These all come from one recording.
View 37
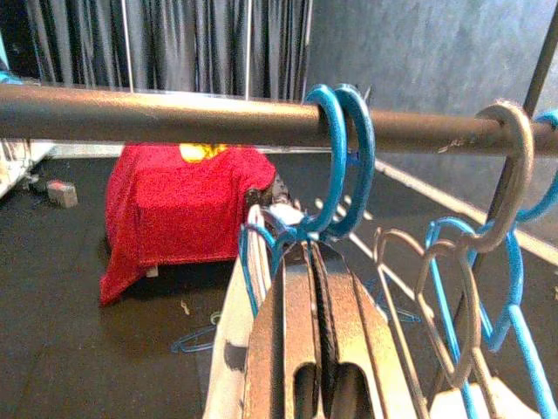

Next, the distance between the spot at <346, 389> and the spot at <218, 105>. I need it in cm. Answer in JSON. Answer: {"answer_cm": 9.0}
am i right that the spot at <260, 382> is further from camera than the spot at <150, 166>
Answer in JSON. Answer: {"answer": false}
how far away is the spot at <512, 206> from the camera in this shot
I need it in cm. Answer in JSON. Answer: {"answer_cm": 13.5}
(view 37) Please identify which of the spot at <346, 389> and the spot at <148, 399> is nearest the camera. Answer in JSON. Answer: {"answer": "spot at <346, 389>"}
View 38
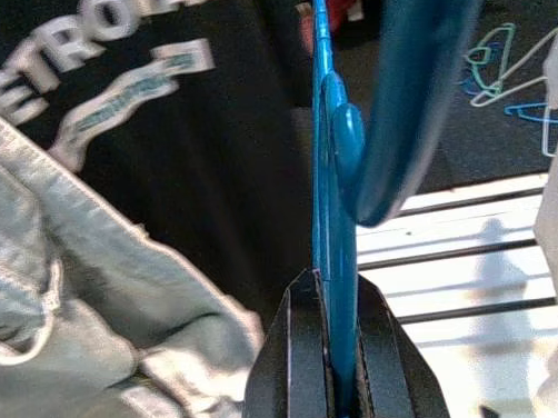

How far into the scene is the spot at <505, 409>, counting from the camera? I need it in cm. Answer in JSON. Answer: {"answer_cm": 73.8}
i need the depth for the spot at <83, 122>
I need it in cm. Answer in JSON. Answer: {"answer_cm": 34.5}
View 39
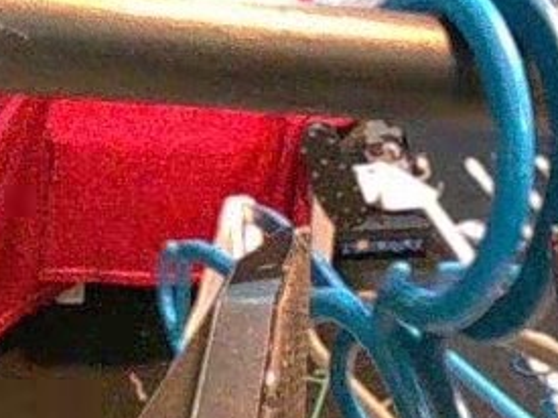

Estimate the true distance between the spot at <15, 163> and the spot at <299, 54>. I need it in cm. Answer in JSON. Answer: {"answer_cm": 122.4}
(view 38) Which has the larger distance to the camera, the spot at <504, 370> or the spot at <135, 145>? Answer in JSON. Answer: {"answer": "spot at <504, 370>"}
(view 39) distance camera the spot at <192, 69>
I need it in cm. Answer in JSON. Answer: {"answer_cm": 11.3}
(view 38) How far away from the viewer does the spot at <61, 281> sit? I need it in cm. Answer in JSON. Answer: {"answer_cm": 31.9}
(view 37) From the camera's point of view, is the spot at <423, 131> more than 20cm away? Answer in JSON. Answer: {"answer": false}
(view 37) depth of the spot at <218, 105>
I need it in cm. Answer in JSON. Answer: {"answer_cm": 11.6}
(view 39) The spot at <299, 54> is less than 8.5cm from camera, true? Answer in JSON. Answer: {"answer": false}
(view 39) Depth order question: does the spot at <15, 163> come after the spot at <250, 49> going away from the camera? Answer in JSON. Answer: {"answer": true}
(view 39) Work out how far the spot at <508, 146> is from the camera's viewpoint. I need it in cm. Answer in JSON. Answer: {"answer_cm": 11.7}
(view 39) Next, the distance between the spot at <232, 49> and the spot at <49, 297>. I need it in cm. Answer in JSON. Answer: {"answer_cm": 129.3}
